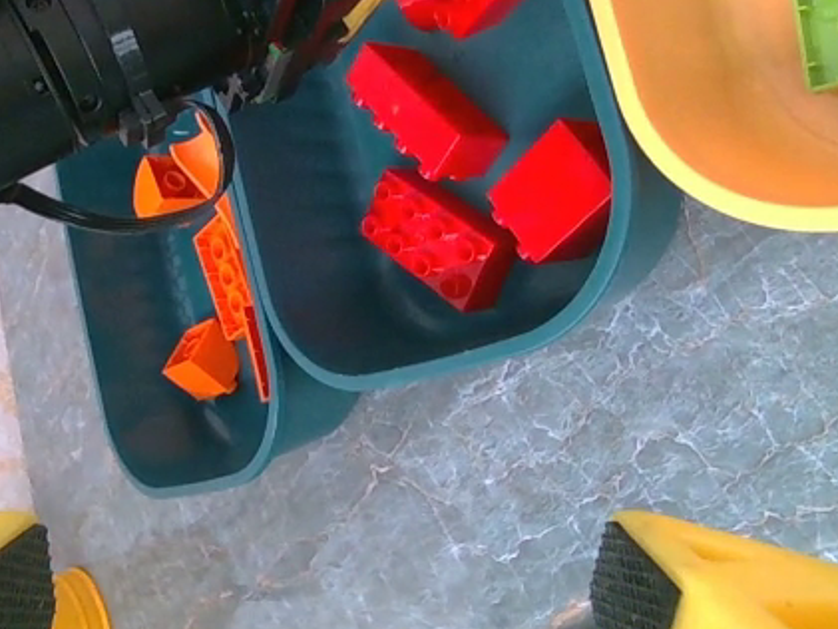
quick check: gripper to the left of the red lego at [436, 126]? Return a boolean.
True

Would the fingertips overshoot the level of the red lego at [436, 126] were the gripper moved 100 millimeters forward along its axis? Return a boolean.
False

